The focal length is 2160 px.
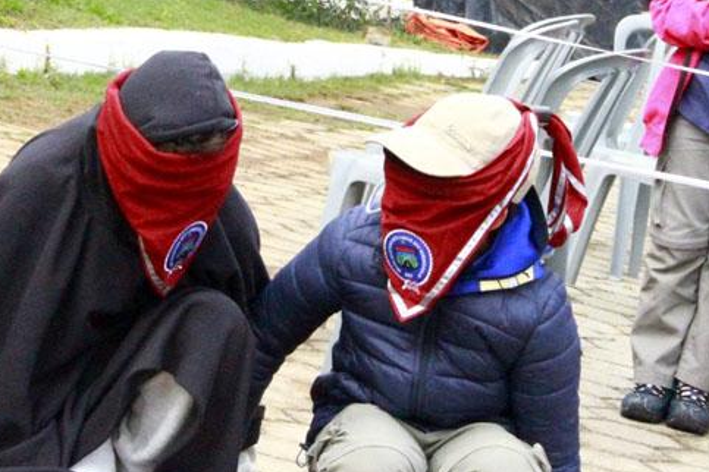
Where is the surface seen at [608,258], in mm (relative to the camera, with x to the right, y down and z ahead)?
(1111, 100, 9431)

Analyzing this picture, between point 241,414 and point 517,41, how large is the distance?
10.3 feet

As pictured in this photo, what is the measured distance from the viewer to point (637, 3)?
18783 millimetres

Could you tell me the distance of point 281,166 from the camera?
32.1 ft

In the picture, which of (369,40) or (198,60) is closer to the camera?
(198,60)

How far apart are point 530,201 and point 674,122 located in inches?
98.4

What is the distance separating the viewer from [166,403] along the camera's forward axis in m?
3.75

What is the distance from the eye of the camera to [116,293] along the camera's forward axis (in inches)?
149

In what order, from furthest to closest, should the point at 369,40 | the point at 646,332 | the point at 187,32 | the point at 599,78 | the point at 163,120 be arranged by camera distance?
the point at 369,40 > the point at 187,32 > the point at 599,78 > the point at 646,332 > the point at 163,120

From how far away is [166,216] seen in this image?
12.1ft

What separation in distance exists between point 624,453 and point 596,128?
2.14m

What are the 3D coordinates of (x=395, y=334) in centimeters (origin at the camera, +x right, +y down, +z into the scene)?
(7, 17, 376)

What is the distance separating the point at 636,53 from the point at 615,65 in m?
1.06

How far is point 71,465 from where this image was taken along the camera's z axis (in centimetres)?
374

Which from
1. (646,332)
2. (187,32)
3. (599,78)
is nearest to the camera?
(646,332)

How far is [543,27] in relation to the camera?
21.8 feet

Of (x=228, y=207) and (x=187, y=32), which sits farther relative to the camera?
(x=187, y=32)

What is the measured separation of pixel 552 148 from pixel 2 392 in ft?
3.42

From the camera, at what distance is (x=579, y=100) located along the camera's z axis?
600 inches

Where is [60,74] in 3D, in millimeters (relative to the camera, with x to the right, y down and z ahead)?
(-1377, -761, 10142)

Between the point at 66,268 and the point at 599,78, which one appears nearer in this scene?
the point at 66,268

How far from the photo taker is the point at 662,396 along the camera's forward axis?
625 cm

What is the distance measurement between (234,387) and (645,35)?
543 centimetres
